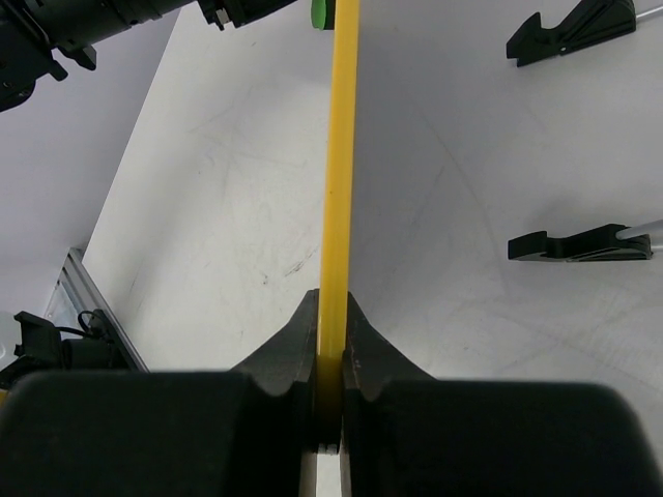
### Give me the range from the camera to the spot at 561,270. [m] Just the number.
0.257

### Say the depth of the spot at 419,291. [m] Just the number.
0.316

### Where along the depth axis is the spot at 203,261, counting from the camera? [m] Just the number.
0.500

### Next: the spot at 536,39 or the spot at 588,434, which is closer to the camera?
spot at 588,434

